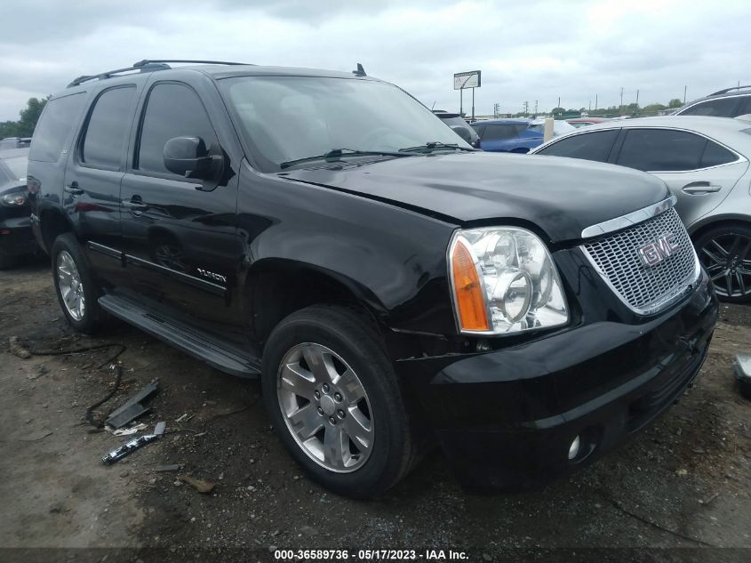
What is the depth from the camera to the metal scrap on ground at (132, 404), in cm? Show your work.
Edges: (105, 425), (159, 382)
Physical size across the view ≈ 41.0 cm
Size in pixels = √((159 - 105)² + (425 - 382)²) = 69 px
Focal length ≈ 570 px
Distance from the camera = focal length · physical size / size in pixels = 570 · 41.0 / 69 = 338.7 cm
